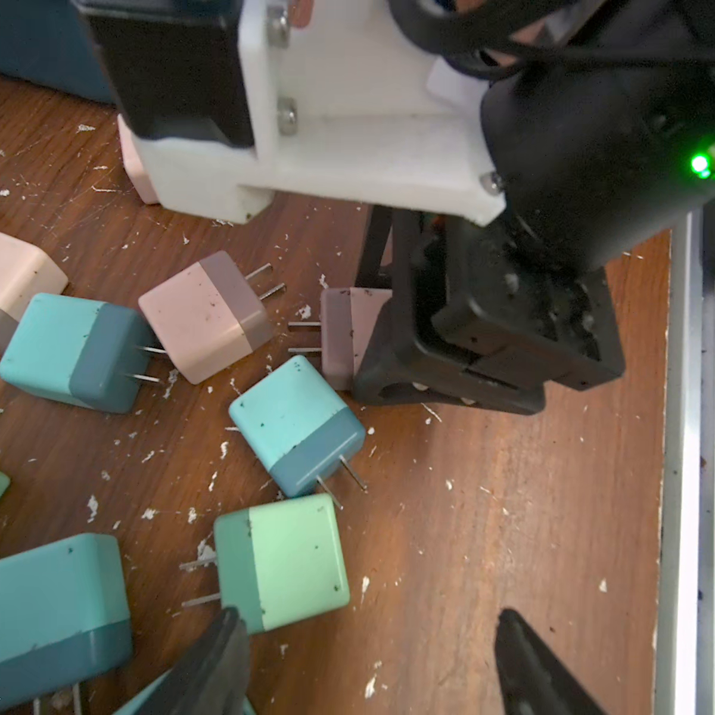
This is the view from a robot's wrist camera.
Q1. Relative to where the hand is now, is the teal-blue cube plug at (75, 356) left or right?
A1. Looks like left.

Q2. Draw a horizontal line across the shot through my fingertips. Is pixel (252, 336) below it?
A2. No.

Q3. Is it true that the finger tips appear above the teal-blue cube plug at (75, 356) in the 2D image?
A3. No.

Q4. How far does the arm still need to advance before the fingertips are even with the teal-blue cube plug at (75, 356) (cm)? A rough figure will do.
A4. 9 centimeters or so.

